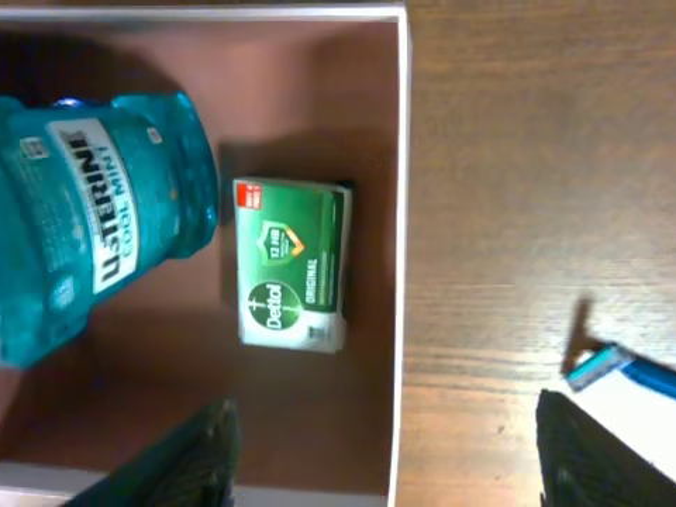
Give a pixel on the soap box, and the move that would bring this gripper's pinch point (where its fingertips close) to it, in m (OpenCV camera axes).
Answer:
(293, 264), offset (-0.029, -0.029, 0.131)

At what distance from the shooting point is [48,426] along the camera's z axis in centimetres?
25.5

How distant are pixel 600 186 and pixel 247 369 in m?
0.219

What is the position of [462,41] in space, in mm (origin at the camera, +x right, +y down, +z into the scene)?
(58, -98, 205)

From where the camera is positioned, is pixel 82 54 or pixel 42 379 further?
pixel 42 379

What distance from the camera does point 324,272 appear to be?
0.225 m

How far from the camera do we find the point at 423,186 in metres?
0.230

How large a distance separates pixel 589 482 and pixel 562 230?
0.587 feet

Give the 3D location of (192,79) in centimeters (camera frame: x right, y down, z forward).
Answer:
(-7.1, -8.6, 23.1)

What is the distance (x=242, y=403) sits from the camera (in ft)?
0.892

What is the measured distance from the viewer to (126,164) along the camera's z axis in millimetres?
169

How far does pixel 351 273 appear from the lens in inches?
9.78

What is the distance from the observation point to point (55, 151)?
143 mm

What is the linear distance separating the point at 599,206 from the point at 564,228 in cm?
2.0

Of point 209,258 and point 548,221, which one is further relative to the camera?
point 209,258

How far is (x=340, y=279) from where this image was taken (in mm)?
229

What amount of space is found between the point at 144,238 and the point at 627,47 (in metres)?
0.222
